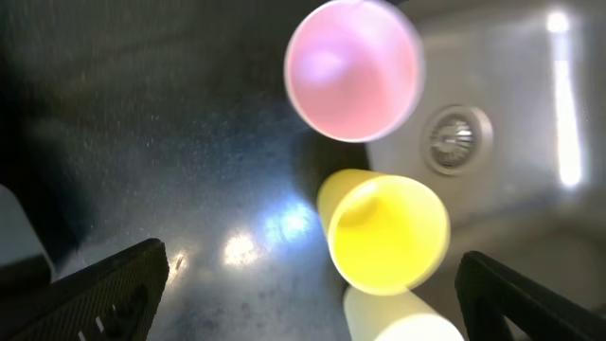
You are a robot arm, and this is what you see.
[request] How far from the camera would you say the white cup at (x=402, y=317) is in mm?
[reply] 197 mm
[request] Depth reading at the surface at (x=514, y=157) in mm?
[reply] 291 mm
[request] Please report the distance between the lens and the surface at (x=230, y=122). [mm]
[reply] 232 mm
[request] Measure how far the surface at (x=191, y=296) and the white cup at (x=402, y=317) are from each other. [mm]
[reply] 162 mm
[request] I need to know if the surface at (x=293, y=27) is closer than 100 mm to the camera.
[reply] no
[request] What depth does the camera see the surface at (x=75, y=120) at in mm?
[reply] 212 mm
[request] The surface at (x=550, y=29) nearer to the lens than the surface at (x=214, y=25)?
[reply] no
